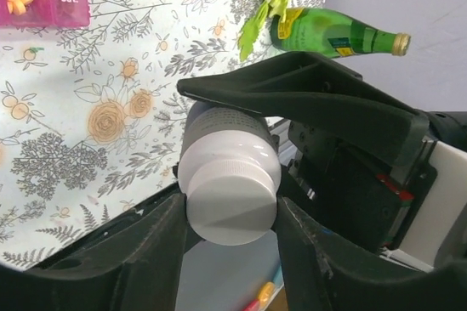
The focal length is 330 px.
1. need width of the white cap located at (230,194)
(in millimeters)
36 mm
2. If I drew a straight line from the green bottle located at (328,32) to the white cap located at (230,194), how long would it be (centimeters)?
39.2 cm
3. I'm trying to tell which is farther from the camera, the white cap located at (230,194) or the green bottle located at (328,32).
The green bottle is farther.
